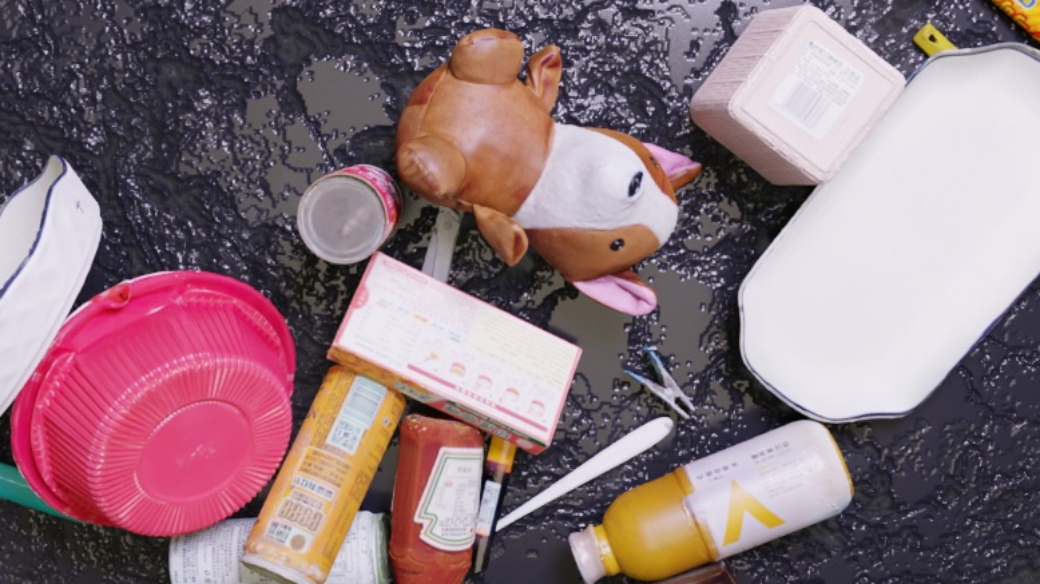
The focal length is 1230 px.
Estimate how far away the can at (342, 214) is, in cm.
76.9
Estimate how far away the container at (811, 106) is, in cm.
75.9
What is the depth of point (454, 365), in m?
0.80
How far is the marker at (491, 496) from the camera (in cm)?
85.1
